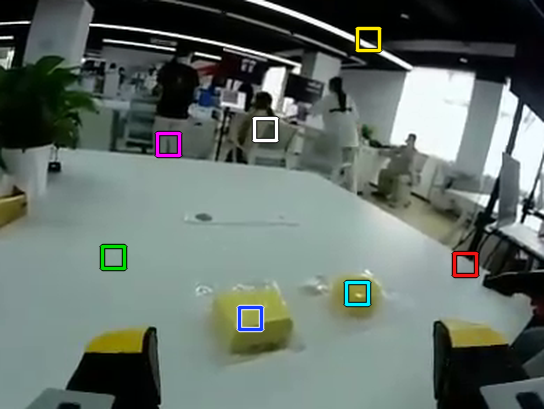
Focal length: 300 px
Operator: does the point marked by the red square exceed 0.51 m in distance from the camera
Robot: Yes
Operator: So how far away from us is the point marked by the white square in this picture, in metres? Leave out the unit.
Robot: 2.84
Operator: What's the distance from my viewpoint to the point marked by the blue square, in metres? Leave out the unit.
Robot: 0.34
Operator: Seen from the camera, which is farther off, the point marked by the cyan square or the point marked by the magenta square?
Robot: point marked by the magenta square
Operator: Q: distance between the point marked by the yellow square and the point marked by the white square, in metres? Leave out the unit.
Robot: 3.47
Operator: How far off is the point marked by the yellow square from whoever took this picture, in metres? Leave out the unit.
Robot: 4.66
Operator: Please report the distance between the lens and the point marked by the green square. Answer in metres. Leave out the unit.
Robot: 0.45
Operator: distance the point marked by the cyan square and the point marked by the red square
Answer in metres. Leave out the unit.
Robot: 0.50
